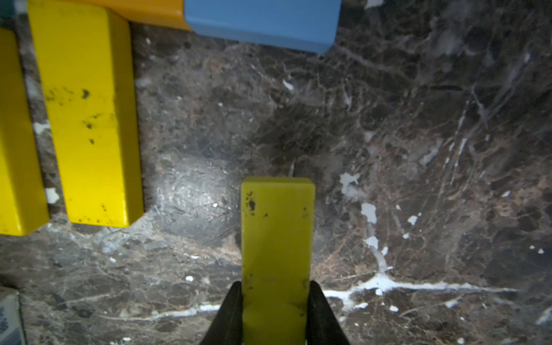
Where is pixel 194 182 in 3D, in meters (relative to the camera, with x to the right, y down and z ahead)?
(-0.044, 0.003, 0.108)

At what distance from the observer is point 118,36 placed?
0.263 ft

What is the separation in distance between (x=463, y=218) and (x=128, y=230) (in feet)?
0.672

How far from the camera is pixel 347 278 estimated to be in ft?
0.429

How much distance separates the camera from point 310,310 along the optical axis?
3.07 inches

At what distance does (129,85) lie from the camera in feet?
0.293

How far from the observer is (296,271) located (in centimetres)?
7.8

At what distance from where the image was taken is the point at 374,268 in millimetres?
129

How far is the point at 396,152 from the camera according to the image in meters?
0.107

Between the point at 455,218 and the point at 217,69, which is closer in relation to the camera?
the point at 217,69

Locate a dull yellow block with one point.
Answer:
(277,233)

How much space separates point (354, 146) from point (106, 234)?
0.497 ft

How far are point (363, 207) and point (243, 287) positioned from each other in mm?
80

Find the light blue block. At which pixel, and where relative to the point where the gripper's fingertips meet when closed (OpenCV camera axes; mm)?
(259,24), offset (-6, -107, -19)

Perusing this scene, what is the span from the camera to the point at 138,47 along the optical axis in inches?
3.49

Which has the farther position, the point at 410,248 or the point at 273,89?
the point at 410,248

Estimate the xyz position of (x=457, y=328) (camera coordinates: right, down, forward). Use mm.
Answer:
(140, 107, 147)

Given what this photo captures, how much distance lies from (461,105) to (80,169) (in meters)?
0.192

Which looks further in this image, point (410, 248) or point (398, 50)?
point (410, 248)

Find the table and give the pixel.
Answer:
(418, 149)
